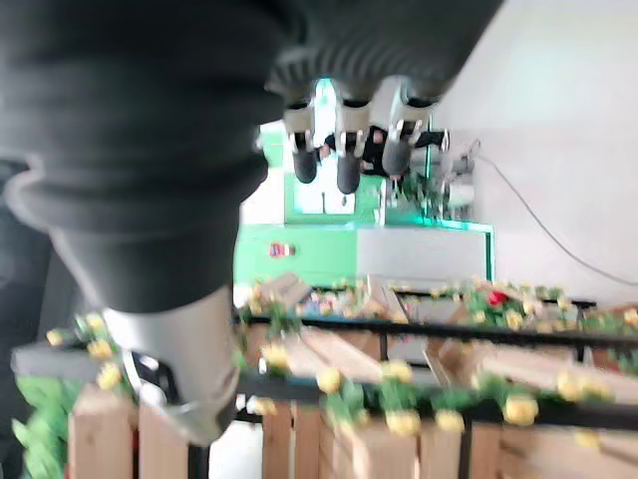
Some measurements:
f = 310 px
**Point (x=399, y=168) — depth? Use cm. Tell me briefly.**
It's about 21 centimeters away.

**Estimate how far from the lens point (x=130, y=88) is. Use cm. Tell me briefly.**
Roughly 5 centimeters from the viewpoint.

**what is distance of point (x=51, y=117) to the camera
Use cm. Tell me briefly.**
It's about 5 centimeters away.

**What's the camera depth reading for point (x=379, y=79)? Use cm. Tell me briefly.**
Point (x=379, y=79) sits about 8 centimeters away.

**In the actual world, point (x=51, y=117) is how far from point (x=160, y=351)? Use cm. Tell me briefly.**
I'd say 5 centimeters.

**What's the as-the-crow-flies distance from point (x=189, y=409) to point (x=606, y=260)? Use cm. Tell me briefly.**
That's roughly 179 centimeters.

